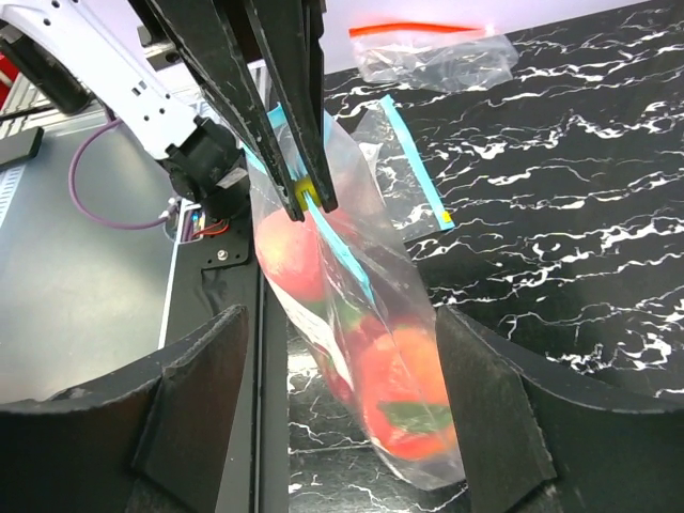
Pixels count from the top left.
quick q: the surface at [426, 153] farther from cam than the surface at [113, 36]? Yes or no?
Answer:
Yes.
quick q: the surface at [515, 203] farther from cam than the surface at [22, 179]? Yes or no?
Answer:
No.
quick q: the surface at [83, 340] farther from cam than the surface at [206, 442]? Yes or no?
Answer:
Yes.
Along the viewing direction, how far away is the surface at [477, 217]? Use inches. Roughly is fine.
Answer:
20 inches.
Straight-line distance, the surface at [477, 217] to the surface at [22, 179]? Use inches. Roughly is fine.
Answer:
31 inches.
